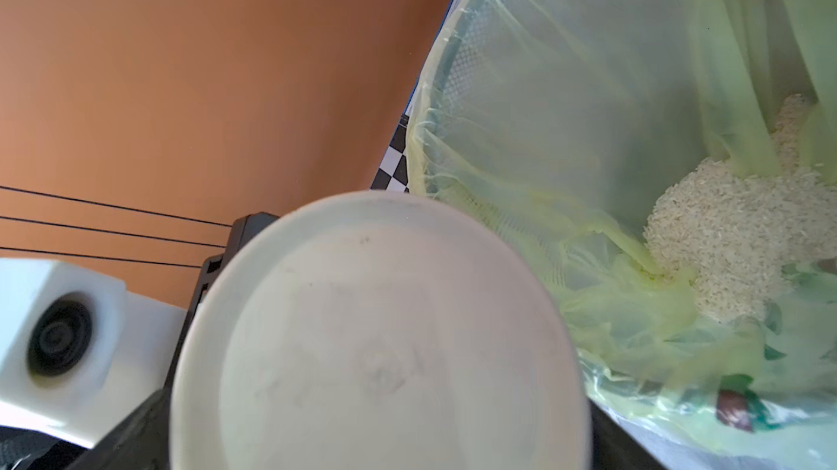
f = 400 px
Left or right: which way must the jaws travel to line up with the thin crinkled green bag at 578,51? Right.
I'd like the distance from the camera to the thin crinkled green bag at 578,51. Roughly 264 mm.
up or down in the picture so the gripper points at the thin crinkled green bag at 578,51 Up.
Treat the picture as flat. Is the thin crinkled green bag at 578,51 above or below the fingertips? Above.
